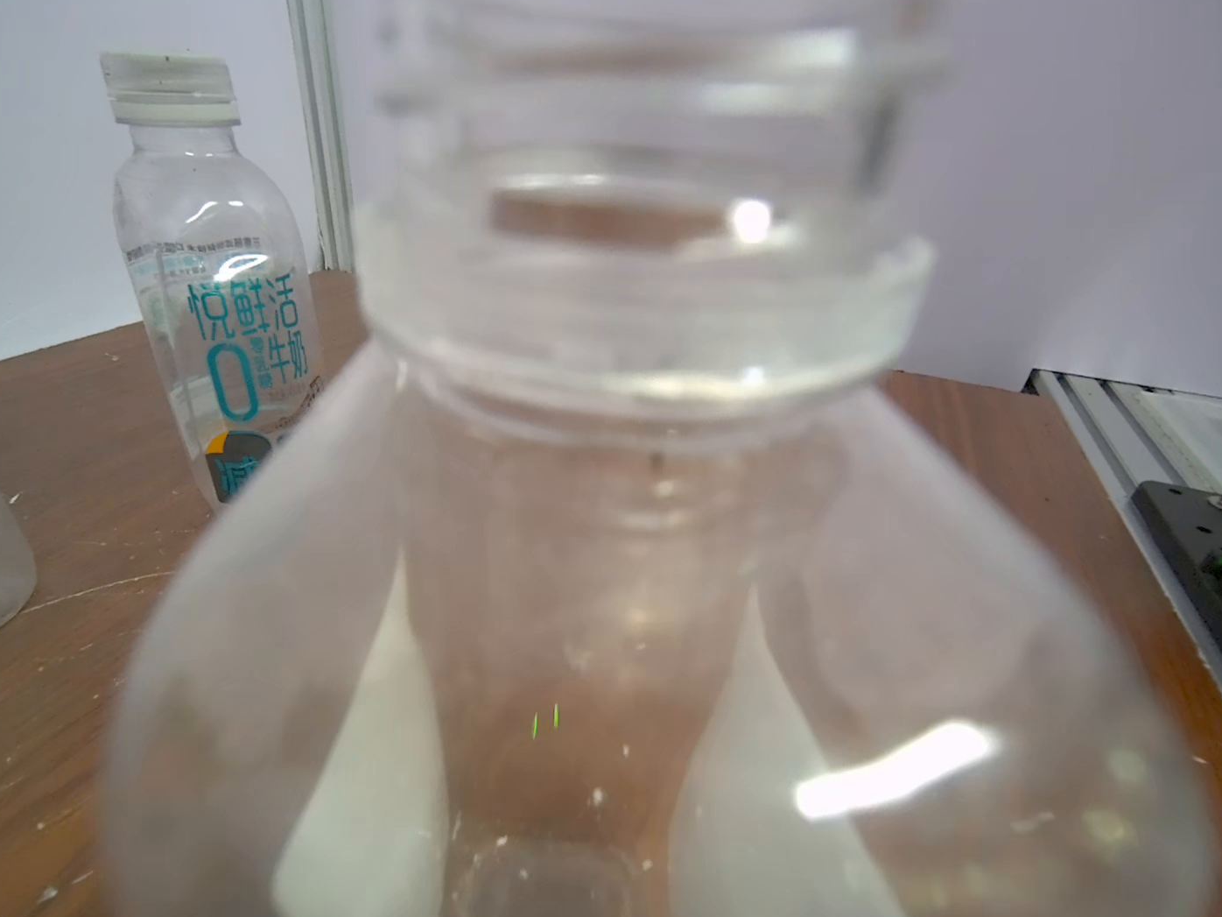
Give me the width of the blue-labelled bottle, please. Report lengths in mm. 64 millimetres
